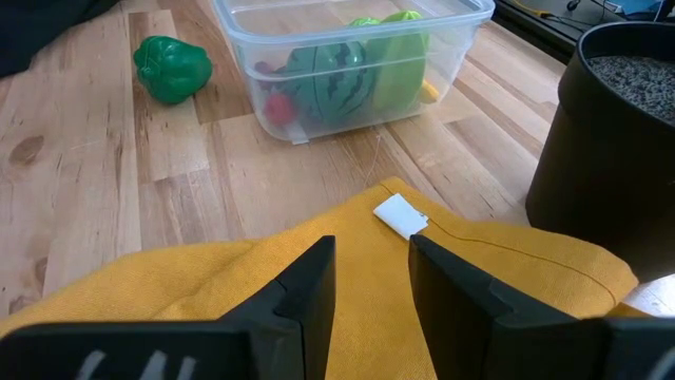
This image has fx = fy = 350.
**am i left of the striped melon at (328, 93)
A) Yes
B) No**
B

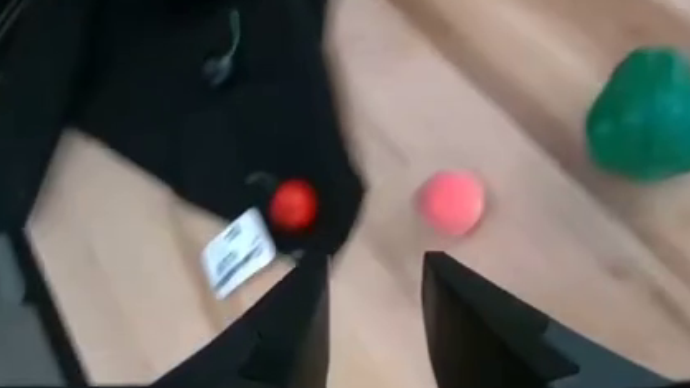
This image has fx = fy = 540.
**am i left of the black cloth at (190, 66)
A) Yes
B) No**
B

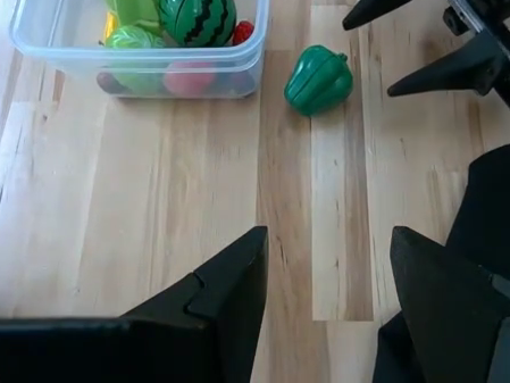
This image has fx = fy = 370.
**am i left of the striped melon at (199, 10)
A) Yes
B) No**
B

